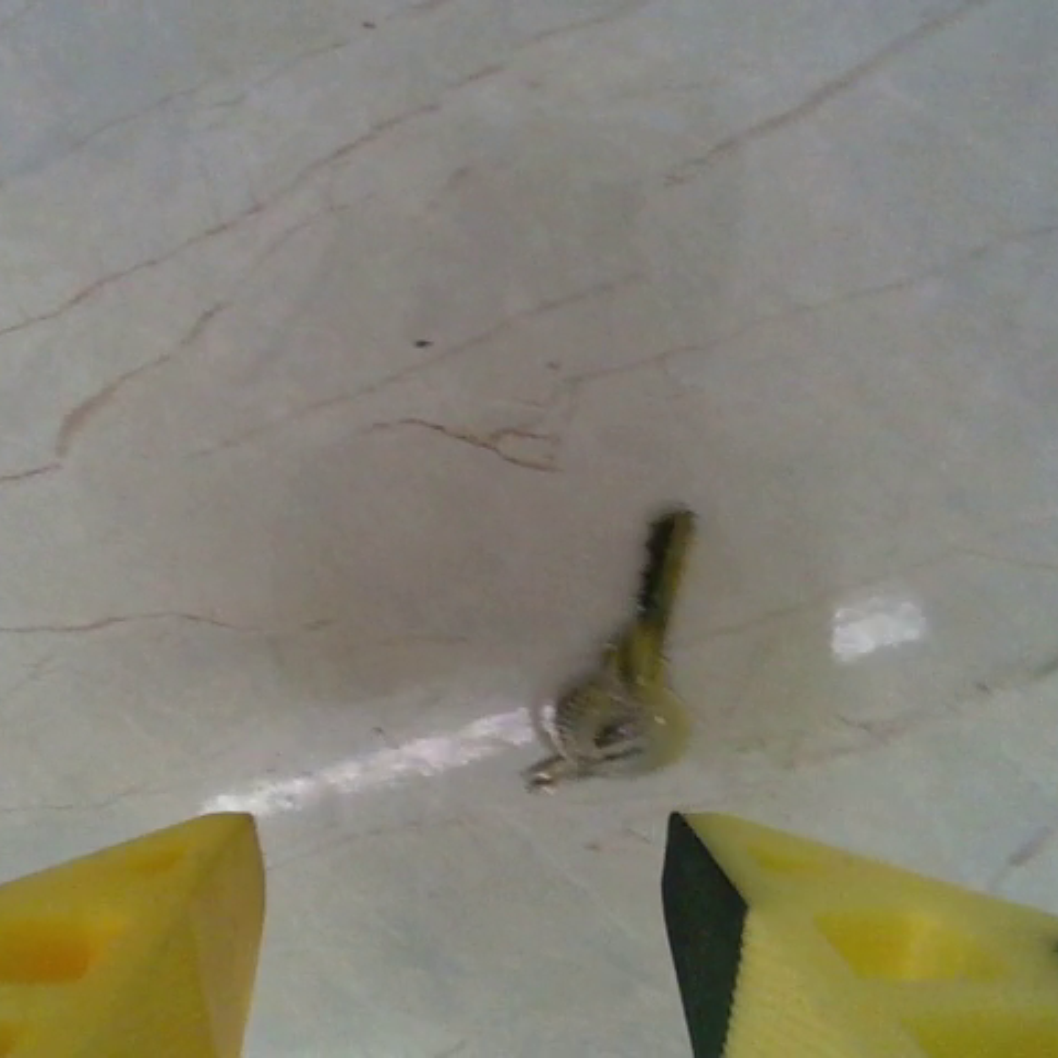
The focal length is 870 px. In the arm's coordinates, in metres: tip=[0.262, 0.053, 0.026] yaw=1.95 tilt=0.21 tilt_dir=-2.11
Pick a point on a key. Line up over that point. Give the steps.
Key: at (631, 662)
Going straight down, the gripper lands at: (480, 772)
Error right in the picture ≈ 0.018 m
Error up in the picture ≈ 0.016 m
Picture right, in the arm's axes = (cos(yaw), sin(yaw)) = (cos(1.95), sin(1.95)) = (-0.370, 0.929)
Picture up, in the arm's axes = (-sin(yaw), cos(yaw)) = (-0.929, -0.370)
Move = error right × picture right + error up × picture up = 0.018 × (-0.370, 0.929) + 0.016 × (-0.929, -0.370) = (-0.022, 0.011) m
Target = tip + move = (0.262, 0.053) + (-0.022, 0.011) = (0.240, 0.064) m
Distance to move = √((-0.022)² + 0.011²) = 0.025 m
Lined up before the move (within 0.02 m)? 0.025 ≥ 0.02, so no
